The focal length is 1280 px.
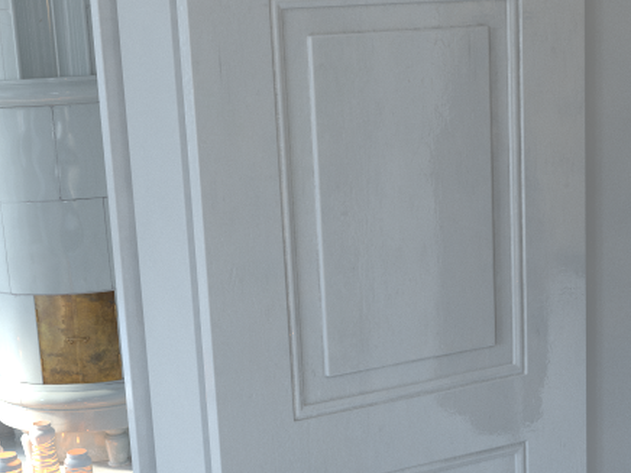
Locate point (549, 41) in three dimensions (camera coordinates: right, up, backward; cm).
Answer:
(36, 30, -201)

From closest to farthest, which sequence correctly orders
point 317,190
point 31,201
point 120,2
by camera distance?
point 317,190
point 120,2
point 31,201

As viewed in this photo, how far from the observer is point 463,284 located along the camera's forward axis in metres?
1.98

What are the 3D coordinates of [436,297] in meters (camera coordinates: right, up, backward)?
(0.18, -0.09, -1.96)

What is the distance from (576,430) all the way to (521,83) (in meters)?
0.58

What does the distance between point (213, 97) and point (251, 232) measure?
193 millimetres

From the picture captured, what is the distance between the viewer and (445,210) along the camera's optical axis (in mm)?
1949

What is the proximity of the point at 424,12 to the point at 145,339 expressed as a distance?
0.70 meters

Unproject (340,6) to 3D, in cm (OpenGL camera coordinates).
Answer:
(4, 32, -184)

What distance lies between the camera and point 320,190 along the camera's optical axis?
1845 mm

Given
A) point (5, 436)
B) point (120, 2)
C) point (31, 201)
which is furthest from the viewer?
point (5, 436)

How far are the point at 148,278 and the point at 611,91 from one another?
83 cm

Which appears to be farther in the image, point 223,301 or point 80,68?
point 80,68

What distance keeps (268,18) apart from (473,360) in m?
0.63

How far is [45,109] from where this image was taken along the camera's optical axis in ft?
13.8

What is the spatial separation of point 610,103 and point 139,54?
2.62ft

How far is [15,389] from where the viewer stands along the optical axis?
14.5ft

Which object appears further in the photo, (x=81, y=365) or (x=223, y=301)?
(x=81, y=365)

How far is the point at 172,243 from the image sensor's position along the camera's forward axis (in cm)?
190

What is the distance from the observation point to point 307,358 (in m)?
1.87

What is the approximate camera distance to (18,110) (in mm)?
4229

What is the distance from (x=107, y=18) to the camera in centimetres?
204

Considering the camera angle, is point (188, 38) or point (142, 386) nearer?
point (188, 38)
